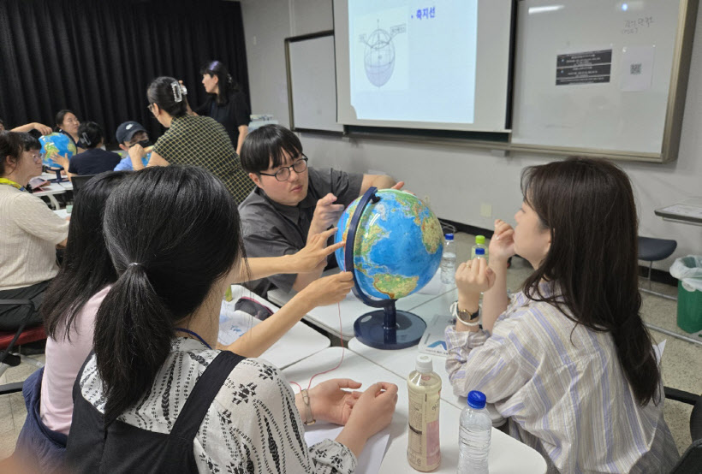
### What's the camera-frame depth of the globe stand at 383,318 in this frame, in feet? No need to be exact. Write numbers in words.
five feet

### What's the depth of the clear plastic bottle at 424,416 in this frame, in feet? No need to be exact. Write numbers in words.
three feet

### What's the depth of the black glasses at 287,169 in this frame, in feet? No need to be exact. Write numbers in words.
six feet

